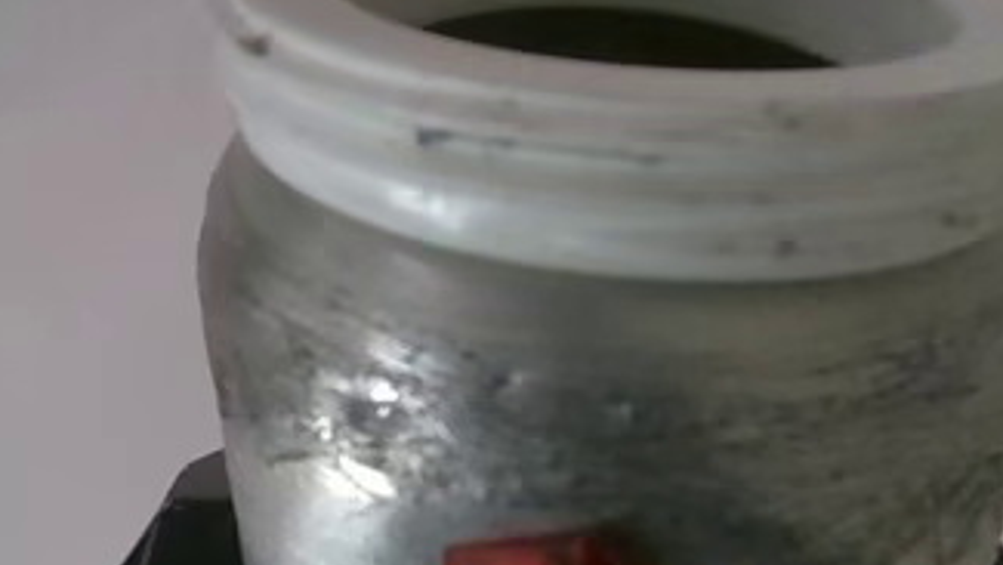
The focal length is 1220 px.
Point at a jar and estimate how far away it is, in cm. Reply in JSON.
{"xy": [628, 483], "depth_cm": 5.5}
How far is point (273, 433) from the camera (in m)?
0.061
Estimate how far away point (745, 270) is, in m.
0.053
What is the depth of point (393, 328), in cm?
5.6
